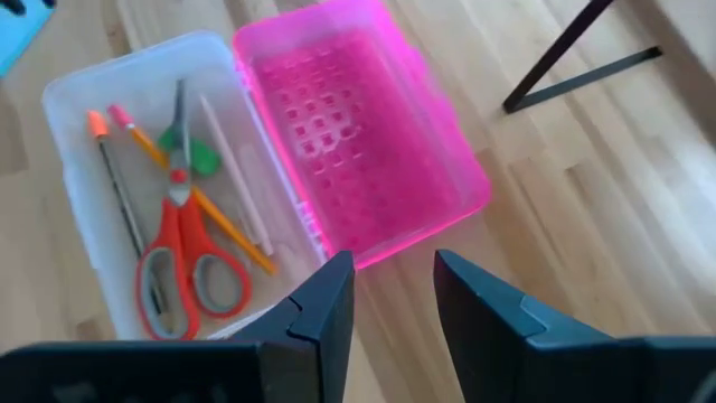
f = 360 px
Distance between end-effector fingertips and the green eraser? A rough figure will do. Spell it out. Answer: Twenty-three centimetres
Distance between end-effector fingertips and the red-handled scissors? A rough figure will do. Spell it out. Answer: Twenty centimetres
